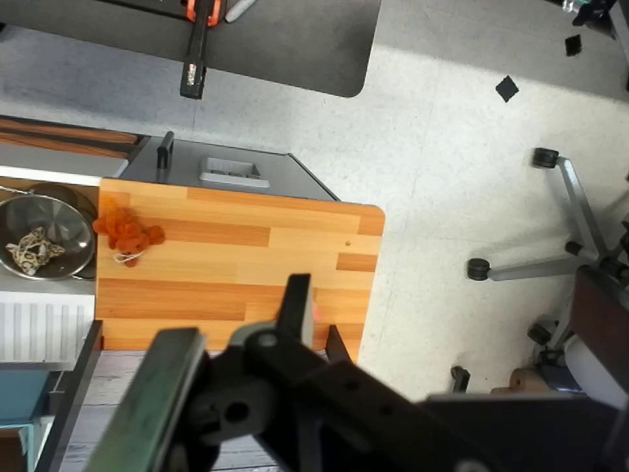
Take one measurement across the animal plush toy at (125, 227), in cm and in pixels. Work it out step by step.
Physical span ≈ 6.4 cm
Edge pixels: (110, 208), (144, 250)
Apparent span = √((144 - 110)² + (250 - 208)²) = 54 px
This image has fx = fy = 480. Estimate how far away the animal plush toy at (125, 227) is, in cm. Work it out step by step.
Depth = focal length · physical span / apparent span = 480 · 6.4 / 54 = 56.9 cm
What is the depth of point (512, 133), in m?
1.362
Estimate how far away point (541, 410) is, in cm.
9.3
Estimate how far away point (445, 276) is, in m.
1.452
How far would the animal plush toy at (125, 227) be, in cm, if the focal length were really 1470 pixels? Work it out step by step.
Depth = focal length · physical span / apparent span = 1470 · 6.4 / 54 = 174.2 cm
